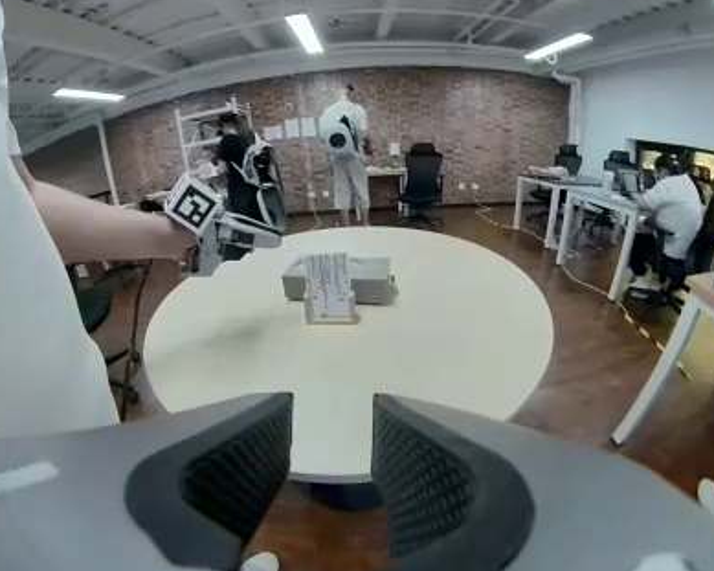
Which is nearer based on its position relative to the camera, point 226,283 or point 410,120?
point 226,283

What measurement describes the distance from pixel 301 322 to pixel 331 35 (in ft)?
14.857

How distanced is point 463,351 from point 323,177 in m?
4.342

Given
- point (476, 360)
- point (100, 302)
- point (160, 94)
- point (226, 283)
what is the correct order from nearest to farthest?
point (476, 360)
point (226, 283)
point (100, 302)
point (160, 94)

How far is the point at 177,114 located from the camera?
135.32 inches

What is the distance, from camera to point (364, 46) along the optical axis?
10.139 feet

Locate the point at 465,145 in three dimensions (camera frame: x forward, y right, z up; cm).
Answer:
(400.9, 176.8, 219.4)

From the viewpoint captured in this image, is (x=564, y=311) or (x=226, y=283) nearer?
(x=226, y=283)

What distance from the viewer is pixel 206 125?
380.4 centimetres

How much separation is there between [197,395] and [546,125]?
5.558m

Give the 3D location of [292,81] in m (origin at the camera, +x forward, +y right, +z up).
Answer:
(3.647, -0.972, 3.212)

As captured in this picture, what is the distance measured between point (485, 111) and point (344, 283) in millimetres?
4686

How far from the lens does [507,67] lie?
327.6cm

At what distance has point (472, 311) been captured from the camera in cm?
56.4

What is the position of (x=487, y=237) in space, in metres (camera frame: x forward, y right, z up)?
(3.119, 1.543, 0.542)

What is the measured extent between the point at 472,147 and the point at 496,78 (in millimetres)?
1209

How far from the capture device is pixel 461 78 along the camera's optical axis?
11.589ft

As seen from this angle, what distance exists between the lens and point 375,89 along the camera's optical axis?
3.682m

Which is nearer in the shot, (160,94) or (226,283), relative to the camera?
(226,283)

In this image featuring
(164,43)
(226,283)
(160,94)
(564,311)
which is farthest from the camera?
(160,94)

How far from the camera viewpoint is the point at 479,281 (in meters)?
0.668

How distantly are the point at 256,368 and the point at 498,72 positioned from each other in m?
5.165

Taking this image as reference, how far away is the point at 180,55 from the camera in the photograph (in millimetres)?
3076
